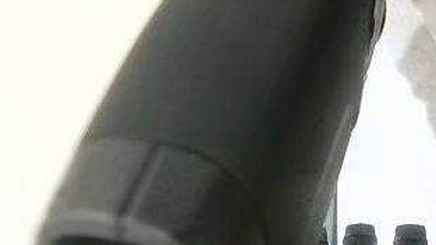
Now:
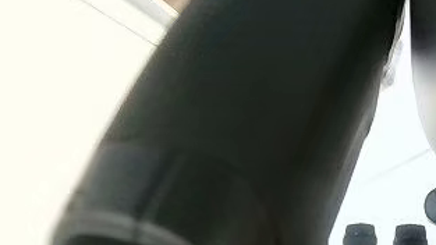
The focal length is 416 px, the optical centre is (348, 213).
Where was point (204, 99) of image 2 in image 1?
moved
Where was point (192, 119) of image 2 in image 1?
moved
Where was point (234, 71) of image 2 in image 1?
moved
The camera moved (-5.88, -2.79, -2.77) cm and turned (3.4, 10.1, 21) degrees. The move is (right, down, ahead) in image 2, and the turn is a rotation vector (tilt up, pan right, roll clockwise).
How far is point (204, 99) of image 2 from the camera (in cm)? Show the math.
Same point in image 1: it moved, so can't triangulate
Depth ~ 5.4 cm
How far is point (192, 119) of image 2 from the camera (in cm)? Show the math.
Same point in image 1: it moved, so can't triangulate
Depth ~ 5.3 cm
